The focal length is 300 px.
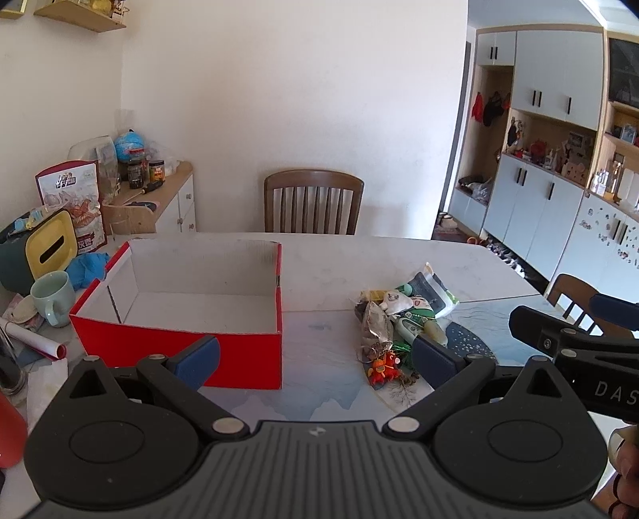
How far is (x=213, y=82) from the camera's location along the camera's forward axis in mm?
1049

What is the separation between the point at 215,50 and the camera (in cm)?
97.4

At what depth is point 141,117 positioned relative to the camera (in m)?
1.047

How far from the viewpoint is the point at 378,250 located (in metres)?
0.744

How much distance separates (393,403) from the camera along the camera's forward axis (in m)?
0.363

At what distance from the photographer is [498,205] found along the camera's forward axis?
95.25 inches

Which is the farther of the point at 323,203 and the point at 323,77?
the point at 323,203

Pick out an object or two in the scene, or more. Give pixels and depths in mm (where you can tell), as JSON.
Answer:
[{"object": "mint green mug", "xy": [54, 298]}, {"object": "yellow-fronted tissue holder", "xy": [50, 250]}, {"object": "pale table", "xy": [360, 260], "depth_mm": 691}, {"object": "brown wooden chair", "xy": [314, 202], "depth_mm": 1376}, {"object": "blue cloth", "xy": [88, 268], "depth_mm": 482}, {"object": "open red box", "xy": [240, 347], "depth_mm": 318}]

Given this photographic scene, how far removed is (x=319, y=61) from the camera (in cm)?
108.6

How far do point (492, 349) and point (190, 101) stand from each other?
1365 millimetres

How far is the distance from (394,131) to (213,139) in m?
0.851

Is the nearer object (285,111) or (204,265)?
(204,265)

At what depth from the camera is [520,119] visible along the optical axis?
82.51 inches

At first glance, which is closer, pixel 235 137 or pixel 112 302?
pixel 112 302

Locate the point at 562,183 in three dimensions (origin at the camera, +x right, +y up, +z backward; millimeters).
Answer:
(1898, 637, -1658)

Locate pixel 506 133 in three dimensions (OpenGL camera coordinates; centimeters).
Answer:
(178.4, 124.1, -218.4)

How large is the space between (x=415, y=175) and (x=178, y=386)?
1.576 m

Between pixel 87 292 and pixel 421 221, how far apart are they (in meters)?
1.611
